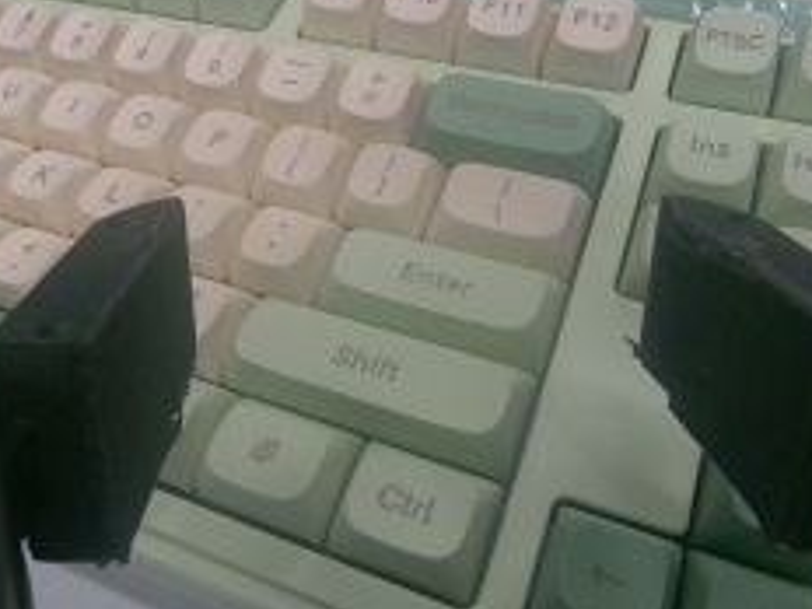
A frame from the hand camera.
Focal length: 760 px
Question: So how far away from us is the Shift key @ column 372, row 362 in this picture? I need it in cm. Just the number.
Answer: 12

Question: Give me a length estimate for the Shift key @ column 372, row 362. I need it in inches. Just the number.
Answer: 2

